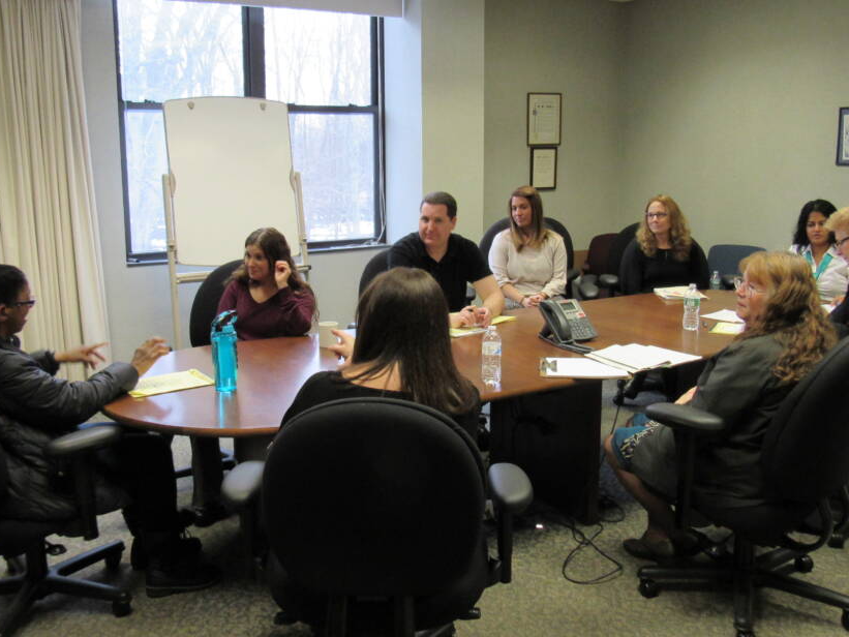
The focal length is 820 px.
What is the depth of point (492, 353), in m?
2.721
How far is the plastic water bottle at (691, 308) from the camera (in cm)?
336.9
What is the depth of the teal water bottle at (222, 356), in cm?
252.3
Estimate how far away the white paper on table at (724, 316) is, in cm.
356.4
